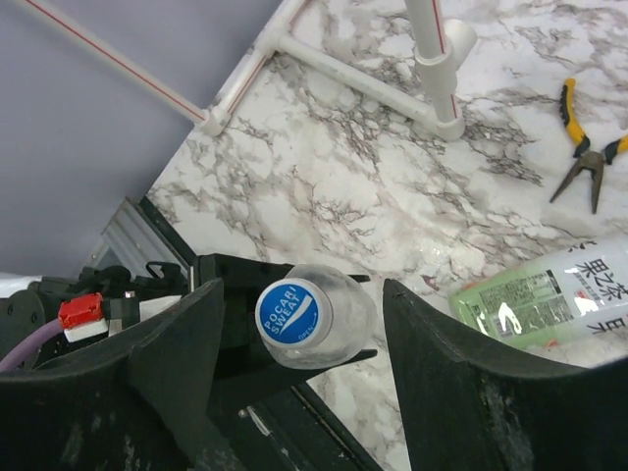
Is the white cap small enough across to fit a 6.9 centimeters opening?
yep
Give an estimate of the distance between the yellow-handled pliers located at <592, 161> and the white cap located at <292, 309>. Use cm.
42.3 centimeters
